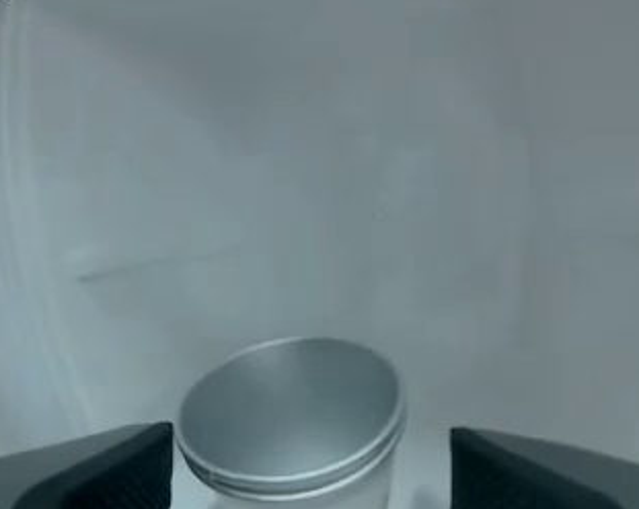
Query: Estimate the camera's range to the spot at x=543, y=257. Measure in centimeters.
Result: The camera is 22.8 cm from the spot at x=543, y=257.
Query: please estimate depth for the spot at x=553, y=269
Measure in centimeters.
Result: 22.7 cm, roughly.
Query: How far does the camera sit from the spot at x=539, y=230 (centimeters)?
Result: Around 22.6 cm.
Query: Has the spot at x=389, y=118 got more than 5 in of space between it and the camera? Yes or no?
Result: yes
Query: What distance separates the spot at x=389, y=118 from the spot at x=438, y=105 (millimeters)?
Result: Straight line: 40 mm.
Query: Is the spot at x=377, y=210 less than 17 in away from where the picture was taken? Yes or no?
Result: yes
